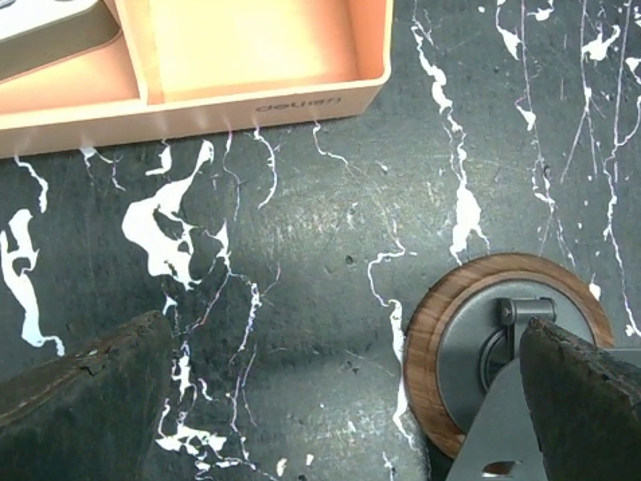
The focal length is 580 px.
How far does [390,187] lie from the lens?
244mm

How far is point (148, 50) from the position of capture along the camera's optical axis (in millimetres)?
210

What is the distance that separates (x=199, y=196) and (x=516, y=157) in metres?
0.14

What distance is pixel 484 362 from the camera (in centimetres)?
23.2

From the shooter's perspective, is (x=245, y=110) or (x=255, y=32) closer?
(x=245, y=110)

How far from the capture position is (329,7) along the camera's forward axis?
0.792ft

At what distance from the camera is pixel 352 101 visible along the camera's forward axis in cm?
22.1

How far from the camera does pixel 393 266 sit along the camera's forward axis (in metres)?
0.24

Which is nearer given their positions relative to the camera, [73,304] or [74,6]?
[74,6]

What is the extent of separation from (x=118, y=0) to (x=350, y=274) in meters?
0.13

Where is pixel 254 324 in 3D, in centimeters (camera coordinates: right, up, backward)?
(-2.6, -3.4, -23.6)

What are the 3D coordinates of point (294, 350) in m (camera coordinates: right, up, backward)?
(-0.010, -0.045, -0.237)

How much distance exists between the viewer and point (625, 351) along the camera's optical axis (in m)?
0.17

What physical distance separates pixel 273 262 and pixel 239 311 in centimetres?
2.4

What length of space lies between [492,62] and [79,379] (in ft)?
0.71

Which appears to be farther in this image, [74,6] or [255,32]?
[255,32]

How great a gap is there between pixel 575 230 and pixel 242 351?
15.4cm

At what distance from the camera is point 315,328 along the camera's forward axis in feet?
0.78

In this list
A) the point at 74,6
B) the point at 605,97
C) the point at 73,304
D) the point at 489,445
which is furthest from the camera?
the point at 605,97

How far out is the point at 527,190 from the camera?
25.0cm

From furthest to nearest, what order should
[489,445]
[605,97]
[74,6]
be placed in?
[605,97], [489,445], [74,6]

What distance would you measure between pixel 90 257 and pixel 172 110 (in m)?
0.07

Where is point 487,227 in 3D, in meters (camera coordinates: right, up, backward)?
(0.072, 0.005, -0.247)
